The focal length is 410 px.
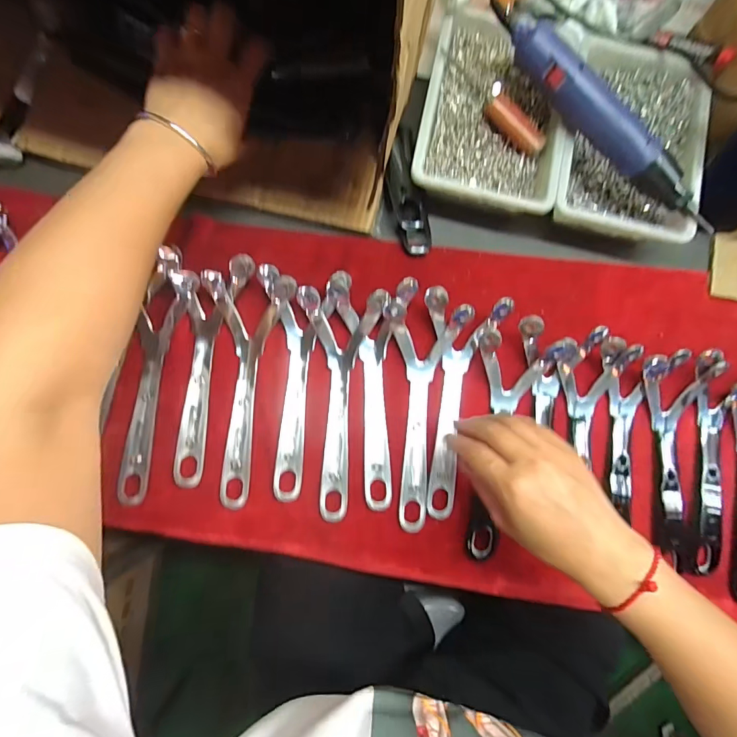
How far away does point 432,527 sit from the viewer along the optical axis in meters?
0.401

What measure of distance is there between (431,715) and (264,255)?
1.314 ft

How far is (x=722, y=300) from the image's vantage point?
1.516 ft

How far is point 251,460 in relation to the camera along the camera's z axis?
39.8cm

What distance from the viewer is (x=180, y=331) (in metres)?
0.409

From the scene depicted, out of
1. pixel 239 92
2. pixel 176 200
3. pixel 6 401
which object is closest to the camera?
pixel 6 401

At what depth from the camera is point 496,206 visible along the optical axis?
1.431 feet

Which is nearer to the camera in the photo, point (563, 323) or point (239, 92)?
point (239, 92)

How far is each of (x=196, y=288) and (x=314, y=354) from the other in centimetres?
13.1

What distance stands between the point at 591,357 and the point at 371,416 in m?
0.237

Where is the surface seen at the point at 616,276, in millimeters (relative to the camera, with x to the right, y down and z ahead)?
(268, -98, 447)

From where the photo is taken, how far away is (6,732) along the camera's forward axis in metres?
0.132

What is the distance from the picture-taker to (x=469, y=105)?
1.418 feet

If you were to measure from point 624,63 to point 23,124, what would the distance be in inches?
24.63

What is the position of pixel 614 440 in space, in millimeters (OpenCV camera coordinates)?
(257, 77, 431)

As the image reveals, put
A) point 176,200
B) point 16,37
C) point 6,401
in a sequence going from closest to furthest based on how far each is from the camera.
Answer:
point 6,401
point 176,200
point 16,37

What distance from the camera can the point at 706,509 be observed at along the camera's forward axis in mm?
417

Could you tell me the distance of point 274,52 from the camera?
0.421m

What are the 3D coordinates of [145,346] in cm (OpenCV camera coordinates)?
(-22.0, -2.1, 40.5)

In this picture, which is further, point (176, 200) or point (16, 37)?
point (16, 37)

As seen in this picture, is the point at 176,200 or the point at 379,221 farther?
the point at 379,221

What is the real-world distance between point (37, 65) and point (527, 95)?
50.1 centimetres

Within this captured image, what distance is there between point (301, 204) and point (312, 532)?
0.337 metres
